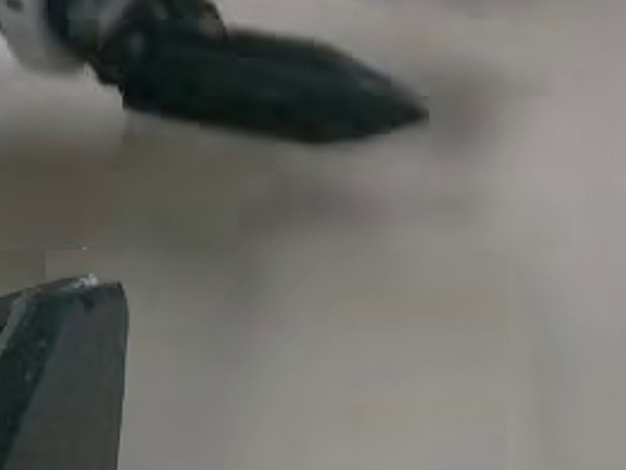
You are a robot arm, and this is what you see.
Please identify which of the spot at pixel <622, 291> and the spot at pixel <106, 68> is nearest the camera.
The spot at pixel <622, 291>
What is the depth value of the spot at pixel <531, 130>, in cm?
24.6 cm
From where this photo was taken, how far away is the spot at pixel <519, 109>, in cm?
25.5 cm
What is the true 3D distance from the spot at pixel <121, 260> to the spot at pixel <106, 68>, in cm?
5.6 cm
